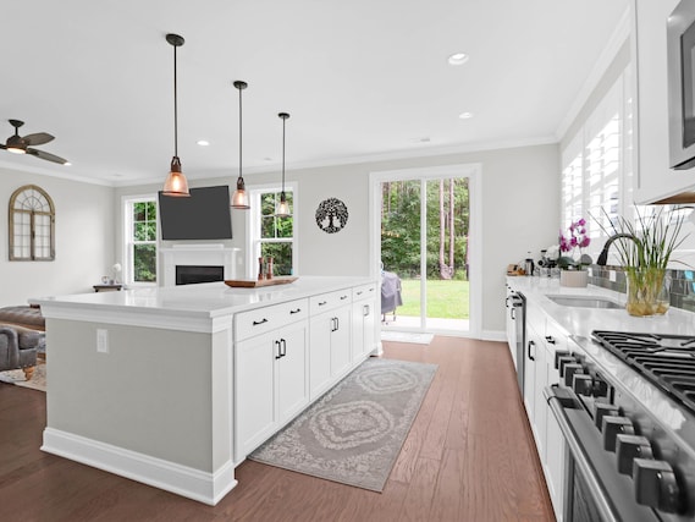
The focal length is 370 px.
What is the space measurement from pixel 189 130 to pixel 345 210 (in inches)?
94.6

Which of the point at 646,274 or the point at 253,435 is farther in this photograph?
the point at 253,435

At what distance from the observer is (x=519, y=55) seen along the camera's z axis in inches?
112

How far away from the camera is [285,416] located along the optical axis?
2354mm

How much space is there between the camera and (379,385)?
3.28m

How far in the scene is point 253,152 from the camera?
216 inches

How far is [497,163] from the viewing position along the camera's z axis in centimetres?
497

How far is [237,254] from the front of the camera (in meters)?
6.60

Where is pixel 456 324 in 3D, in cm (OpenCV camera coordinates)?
(155, 91, 539)

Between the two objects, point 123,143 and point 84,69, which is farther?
point 123,143

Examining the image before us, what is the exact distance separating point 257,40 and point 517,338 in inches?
118

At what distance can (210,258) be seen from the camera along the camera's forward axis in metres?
6.72

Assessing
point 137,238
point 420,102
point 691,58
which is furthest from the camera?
point 137,238

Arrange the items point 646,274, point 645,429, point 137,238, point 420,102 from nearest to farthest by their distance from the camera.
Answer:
point 645,429
point 646,274
point 420,102
point 137,238

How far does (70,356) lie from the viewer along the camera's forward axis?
207 centimetres

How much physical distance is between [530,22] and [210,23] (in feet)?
6.77

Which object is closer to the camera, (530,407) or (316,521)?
(316,521)

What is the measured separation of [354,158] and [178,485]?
478 centimetres

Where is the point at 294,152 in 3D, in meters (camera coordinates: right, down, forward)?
(-0.77, -1.58, 5.44)

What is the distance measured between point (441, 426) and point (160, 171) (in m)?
6.35

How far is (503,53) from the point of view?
9.18 feet

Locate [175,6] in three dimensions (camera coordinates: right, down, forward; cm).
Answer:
(-103, -152, 222)

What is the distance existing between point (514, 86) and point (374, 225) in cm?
270
